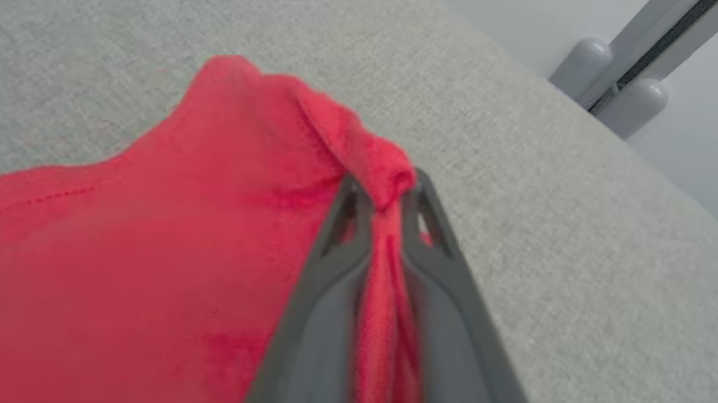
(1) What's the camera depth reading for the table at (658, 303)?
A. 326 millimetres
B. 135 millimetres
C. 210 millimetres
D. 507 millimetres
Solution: C
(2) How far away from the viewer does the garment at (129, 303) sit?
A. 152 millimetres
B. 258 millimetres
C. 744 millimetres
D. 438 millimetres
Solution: A
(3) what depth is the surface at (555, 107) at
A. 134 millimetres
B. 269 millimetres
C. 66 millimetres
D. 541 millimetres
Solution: B
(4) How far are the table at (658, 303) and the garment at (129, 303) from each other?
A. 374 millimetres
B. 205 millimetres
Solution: B
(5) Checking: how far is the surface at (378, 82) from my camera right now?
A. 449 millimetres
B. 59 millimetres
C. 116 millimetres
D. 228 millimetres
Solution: D
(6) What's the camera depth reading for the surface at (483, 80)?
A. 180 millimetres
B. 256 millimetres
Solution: B
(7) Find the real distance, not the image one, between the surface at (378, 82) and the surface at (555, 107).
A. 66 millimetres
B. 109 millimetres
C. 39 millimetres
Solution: B
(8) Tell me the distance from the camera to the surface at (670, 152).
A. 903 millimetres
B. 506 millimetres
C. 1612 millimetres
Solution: B
